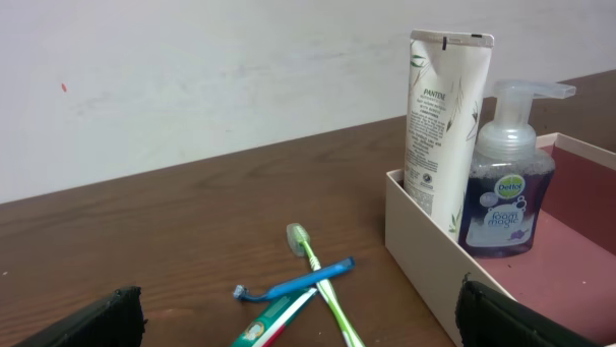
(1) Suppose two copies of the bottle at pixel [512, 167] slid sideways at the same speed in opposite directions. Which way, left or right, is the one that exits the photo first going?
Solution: Right
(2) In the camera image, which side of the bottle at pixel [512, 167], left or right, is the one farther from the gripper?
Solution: Right
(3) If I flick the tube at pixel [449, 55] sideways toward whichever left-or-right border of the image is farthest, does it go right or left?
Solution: Left
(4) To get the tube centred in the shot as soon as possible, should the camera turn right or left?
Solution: Right
